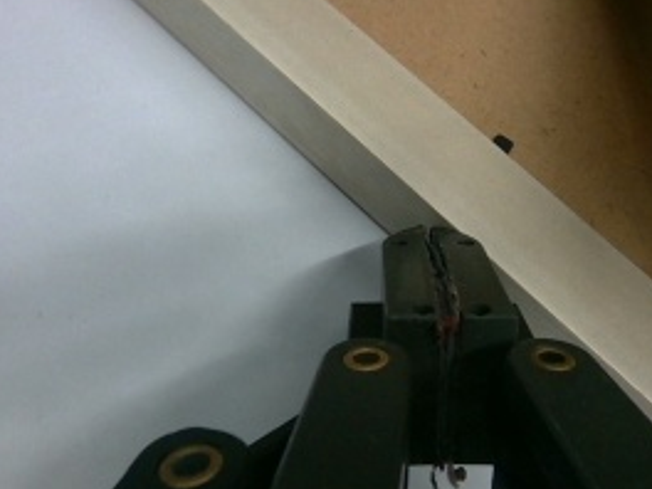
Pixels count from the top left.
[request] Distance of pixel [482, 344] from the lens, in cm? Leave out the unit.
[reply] 8
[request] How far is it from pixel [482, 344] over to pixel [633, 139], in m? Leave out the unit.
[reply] 0.13
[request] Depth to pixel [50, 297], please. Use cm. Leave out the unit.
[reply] 10
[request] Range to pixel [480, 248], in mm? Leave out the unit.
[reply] 92
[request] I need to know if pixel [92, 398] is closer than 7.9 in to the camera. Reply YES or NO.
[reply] YES
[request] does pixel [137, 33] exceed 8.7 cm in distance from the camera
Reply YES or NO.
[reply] YES
